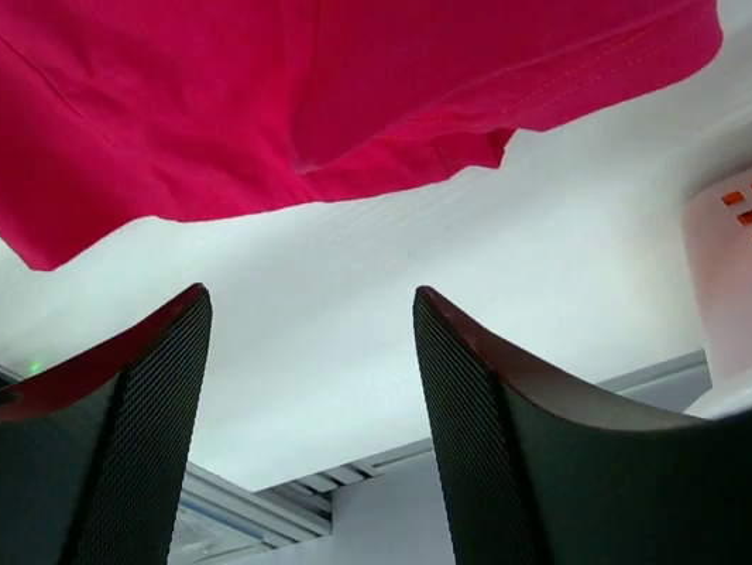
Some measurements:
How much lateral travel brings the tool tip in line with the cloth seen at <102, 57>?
The left/right gap between the gripper fingers and the cloth seen at <102, 57> measures 7.6 centimetres left.
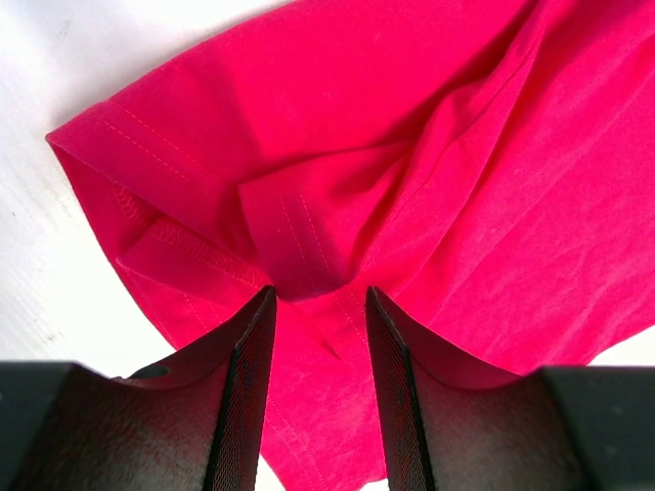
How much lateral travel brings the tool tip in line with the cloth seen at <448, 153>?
The left/right gap between the gripper fingers and the cloth seen at <448, 153> measures 5.0 centimetres right.
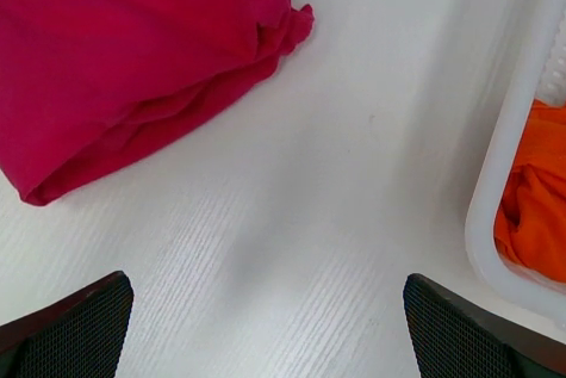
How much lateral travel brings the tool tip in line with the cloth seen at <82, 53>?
The left/right gap between the gripper fingers and the cloth seen at <82, 53> measures 11.5 centimetres left.
